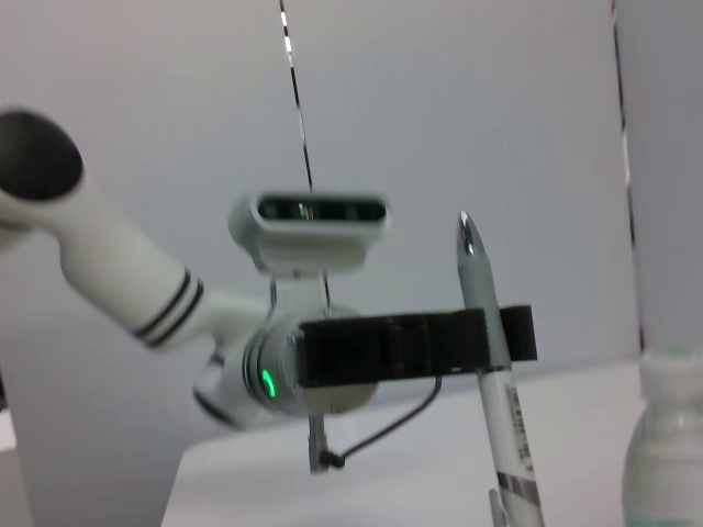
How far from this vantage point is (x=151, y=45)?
781 mm

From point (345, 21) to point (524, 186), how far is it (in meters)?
0.30

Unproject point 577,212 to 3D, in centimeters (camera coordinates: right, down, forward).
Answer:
(27.9, -6.8, 85.5)

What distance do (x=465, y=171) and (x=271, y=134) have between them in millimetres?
245

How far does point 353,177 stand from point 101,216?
39.5 centimetres

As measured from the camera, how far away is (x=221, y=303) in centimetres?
53.4

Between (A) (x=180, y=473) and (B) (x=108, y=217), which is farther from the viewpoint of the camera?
(A) (x=180, y=473)

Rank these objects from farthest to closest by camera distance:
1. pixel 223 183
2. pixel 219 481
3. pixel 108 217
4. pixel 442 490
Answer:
pixel 223 183 → pixel 219 481 → pixel 442 490 → pixel 108 217

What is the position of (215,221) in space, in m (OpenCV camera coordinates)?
(-0.176, -0.054, 0.817)

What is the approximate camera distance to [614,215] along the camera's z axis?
86.0cm

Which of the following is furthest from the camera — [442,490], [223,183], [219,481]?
[223,183]

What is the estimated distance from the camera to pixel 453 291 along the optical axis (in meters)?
0.85

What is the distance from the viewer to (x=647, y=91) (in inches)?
30.72

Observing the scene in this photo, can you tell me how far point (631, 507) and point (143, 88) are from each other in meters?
0.68

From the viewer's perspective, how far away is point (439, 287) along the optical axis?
2.799 feet

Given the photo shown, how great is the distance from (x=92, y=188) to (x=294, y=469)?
1.217 ft

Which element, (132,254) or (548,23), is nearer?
(132,254)

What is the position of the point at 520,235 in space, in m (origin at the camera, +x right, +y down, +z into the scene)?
(0.206, -0.038, 0.853)

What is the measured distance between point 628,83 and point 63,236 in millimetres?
666

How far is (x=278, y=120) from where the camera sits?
808 millimetres

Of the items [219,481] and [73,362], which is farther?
[73,362]

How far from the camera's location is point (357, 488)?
2.094 feet

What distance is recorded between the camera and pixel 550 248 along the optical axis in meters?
0.86
